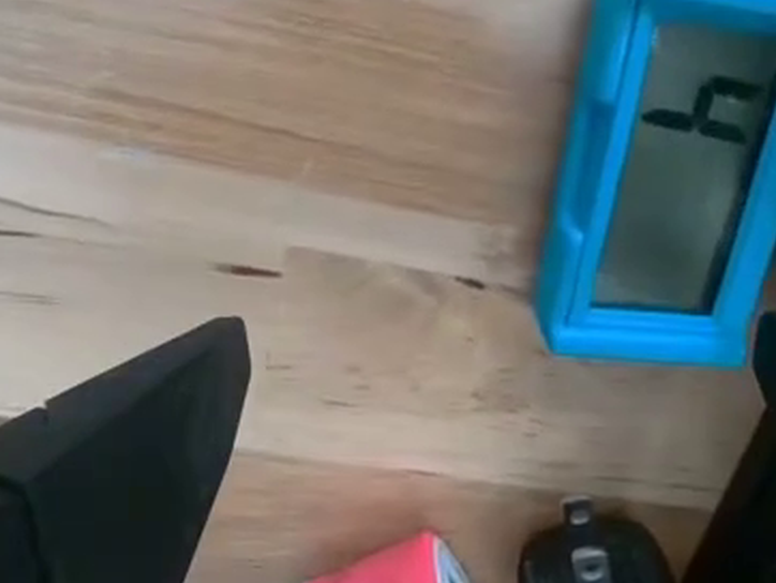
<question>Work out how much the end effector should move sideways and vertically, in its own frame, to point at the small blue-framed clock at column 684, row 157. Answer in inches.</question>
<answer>1.1 inches right; 1.0 inches up</answer>
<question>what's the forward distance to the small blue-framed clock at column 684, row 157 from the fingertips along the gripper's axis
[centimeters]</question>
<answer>Approximately 1.2 centimeters</answer>
